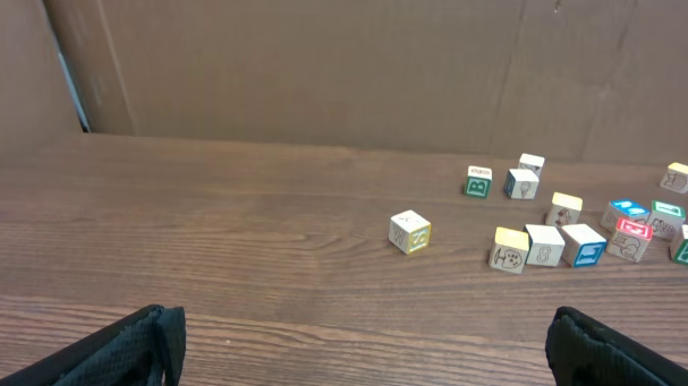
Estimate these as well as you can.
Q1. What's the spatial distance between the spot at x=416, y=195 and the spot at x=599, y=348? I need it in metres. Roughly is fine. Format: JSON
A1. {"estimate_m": 0.42}

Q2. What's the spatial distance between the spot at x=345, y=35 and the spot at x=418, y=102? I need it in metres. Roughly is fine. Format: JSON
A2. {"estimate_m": 0.15}

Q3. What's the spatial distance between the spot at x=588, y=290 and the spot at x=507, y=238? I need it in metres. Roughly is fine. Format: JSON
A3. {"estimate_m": 0.09}

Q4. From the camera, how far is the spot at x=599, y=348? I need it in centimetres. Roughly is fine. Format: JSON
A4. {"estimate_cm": 7}

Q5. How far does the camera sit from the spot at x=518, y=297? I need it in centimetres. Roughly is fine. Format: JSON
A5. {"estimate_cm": 33}

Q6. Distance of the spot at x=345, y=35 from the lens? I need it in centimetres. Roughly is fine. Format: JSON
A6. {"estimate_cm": 56}

